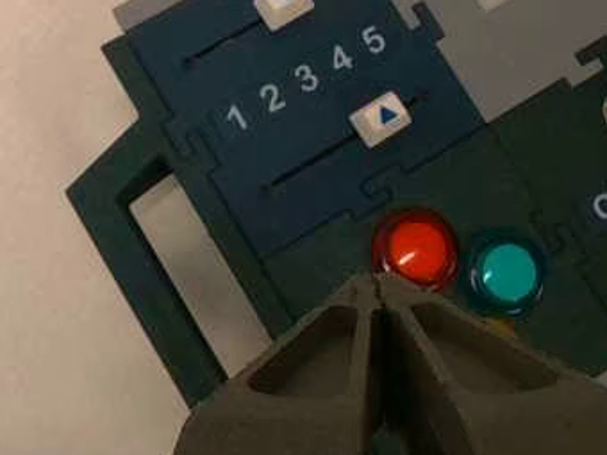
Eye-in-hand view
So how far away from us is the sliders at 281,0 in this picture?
274 millimetres.
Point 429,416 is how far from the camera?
100 millimetres.
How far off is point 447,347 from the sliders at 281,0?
196 millimetres.
